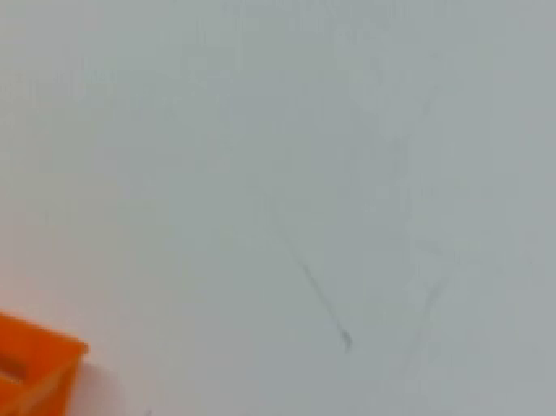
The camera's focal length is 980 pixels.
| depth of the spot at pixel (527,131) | 21.7 in. |
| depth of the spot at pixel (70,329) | 24.5 in. |
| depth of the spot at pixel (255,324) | 23.6 in. |
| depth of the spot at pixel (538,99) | 21.6 in. |
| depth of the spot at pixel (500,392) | 22.7 in. |
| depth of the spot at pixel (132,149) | 23.3 in. |
